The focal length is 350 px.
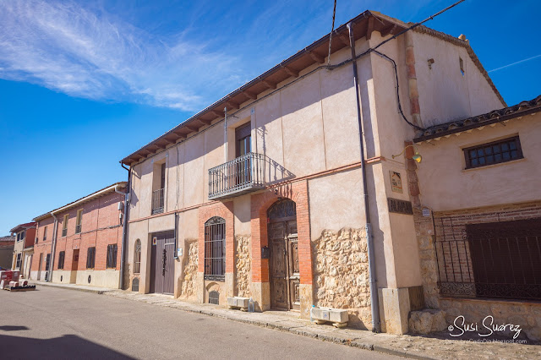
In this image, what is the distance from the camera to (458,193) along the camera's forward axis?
7.44m

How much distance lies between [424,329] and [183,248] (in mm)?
8694

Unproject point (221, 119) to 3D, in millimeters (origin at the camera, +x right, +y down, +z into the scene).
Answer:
(-1694, -2106, 12141)

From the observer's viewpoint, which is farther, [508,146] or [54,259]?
[54,259]

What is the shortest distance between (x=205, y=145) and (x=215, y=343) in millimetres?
7716

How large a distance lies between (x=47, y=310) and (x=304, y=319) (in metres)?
7.58

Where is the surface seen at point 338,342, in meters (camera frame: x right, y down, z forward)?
(1.22, 2.92, 6.26)

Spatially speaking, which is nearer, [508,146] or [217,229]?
[508,146]

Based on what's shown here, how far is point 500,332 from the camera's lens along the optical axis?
251 inches

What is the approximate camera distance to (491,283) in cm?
693

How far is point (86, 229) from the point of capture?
68.9ft

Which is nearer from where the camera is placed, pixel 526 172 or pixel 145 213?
pixel 526 172

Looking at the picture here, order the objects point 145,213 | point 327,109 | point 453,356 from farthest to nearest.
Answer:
point 145,213, point 327,109, point 453,356

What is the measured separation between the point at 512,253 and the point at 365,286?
2.93m

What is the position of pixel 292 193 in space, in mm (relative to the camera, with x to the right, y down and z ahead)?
(580, 339, 9023)

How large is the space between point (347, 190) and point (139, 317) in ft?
20.3

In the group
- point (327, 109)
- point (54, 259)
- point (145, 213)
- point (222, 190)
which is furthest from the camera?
point (54, 259)

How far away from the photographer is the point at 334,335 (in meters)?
6.59

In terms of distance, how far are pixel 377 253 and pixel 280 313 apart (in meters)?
3.30

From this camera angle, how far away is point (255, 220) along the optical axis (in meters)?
9.98

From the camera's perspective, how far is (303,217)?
8.63 metres

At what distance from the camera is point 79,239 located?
2169 centimetres

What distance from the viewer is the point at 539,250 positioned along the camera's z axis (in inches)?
257
